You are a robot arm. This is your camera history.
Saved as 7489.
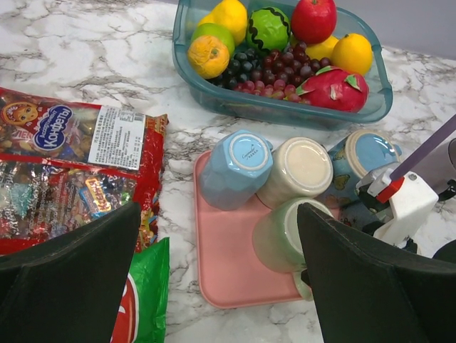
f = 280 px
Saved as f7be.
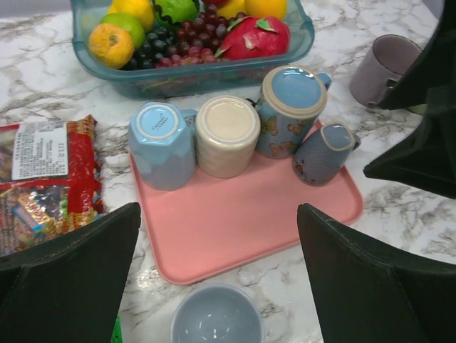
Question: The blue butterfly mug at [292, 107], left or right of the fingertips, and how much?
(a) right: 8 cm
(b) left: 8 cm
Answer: a

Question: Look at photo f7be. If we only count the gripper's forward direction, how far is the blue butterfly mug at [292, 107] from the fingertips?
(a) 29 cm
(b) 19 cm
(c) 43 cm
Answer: b

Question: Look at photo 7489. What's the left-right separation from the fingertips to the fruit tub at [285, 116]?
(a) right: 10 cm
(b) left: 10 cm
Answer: a

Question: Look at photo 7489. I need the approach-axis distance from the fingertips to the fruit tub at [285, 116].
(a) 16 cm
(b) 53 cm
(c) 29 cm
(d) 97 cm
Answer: c

